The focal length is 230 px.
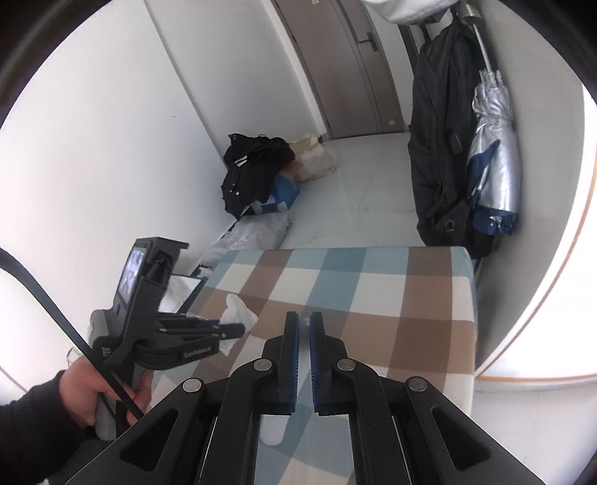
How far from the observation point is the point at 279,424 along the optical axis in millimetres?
203

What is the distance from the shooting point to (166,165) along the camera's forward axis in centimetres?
96.0

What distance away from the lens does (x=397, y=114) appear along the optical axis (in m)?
1.805

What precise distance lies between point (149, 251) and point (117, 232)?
3.244ft

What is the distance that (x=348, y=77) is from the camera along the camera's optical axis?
169.6 centimetres

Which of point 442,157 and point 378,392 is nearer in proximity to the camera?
point 378,392

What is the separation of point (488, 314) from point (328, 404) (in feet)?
1.422

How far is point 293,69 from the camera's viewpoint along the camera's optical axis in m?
1.752

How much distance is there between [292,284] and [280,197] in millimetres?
1112

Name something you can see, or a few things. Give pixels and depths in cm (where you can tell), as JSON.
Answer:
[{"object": "pale white strip", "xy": [274, 426], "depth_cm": 20.3}, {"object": "silver umbrella", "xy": [493, 156]}, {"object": "tissue", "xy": [237, 311], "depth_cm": 26.6}]

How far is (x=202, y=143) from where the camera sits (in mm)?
1111

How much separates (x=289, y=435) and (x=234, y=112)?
5.474 feet

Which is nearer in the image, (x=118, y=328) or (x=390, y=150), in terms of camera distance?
(x=118, y=328)

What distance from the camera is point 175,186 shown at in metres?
1.030

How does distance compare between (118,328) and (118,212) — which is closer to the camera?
(118,328)

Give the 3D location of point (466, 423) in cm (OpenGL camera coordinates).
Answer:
(4.7, -4.8, -4.1)

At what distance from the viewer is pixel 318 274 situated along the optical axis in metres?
0.341

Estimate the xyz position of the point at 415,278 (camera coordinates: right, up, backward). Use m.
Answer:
(0.144, -0.025, -0.272)
